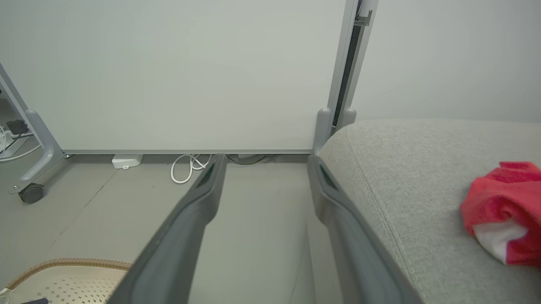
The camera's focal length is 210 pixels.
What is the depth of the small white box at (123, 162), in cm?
72.7
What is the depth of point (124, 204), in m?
0.627
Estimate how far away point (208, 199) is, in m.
0.079
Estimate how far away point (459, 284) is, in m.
0.142
